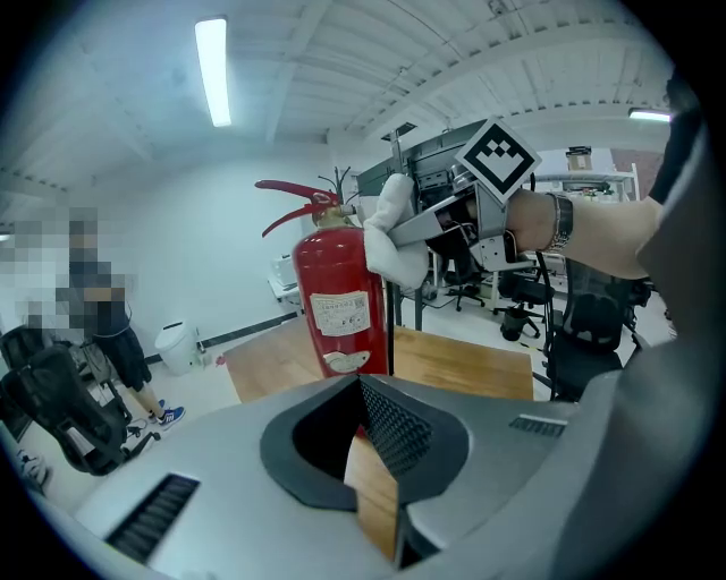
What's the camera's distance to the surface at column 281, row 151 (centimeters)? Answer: The surface at column 281, row 151 sits about 202.1 centimeters away.
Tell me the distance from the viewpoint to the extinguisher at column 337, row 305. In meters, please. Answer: It's about 0.208 meters away.
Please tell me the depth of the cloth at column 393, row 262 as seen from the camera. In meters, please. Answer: About 0.203 meters.
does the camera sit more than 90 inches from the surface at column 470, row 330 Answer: no
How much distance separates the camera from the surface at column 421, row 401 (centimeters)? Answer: Maybe 6.8 centimeters.
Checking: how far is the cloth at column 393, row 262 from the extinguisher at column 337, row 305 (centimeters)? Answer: Around 8.6 centimeters, point to point.
